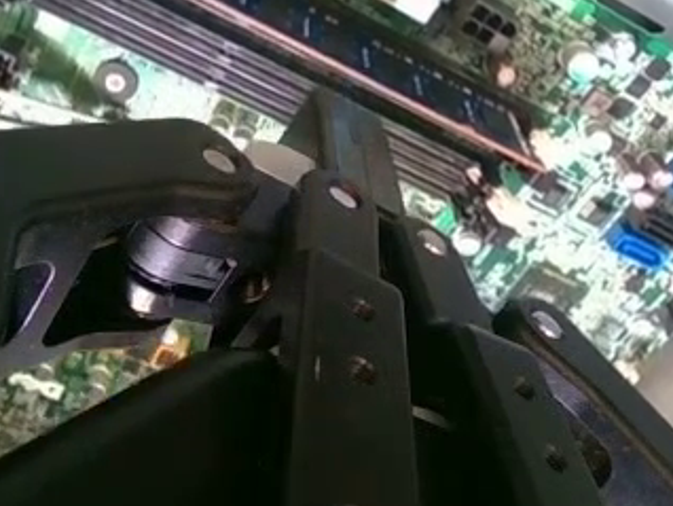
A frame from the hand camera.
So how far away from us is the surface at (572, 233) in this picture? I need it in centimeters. 25.4 cm.
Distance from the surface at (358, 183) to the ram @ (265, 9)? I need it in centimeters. 7.1 cm.
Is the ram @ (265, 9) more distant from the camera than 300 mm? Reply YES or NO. NO.
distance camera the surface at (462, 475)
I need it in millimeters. 86 mm.
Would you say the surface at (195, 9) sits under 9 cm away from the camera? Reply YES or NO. NO.
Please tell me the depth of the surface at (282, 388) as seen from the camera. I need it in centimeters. 8.1 cm.
